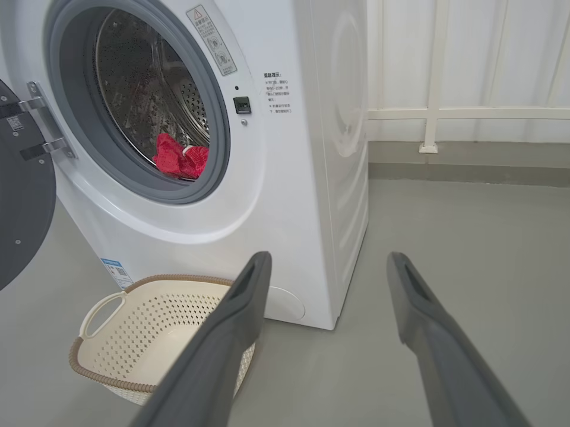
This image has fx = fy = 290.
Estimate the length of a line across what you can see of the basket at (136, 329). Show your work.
Actual size ≈ 22.9 cm
Endpoints: (98, 382), (178, 274)
Size in pixels = √((178 - 98)² + (382 - 274)²) = 134 px
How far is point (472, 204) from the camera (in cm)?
91.2
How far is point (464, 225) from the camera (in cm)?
82.8
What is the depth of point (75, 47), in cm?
44.2
